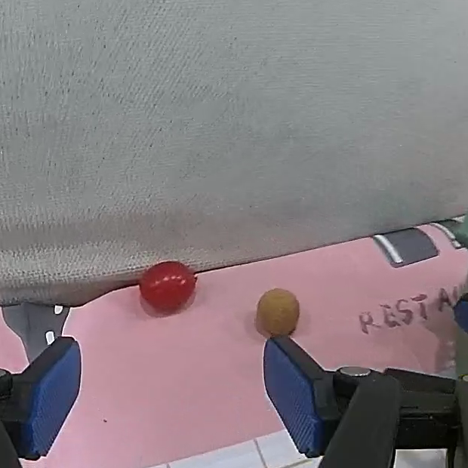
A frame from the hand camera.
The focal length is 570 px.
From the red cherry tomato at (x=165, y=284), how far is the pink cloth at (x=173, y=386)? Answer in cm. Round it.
Looks like 6 centimeters.
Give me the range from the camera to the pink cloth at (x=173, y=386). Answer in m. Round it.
Looks like 0.30 meters.
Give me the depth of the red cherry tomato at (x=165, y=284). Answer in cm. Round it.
Approximately 34 centimeters.
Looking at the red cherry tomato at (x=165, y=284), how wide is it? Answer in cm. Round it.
Close to 3 centimeters.
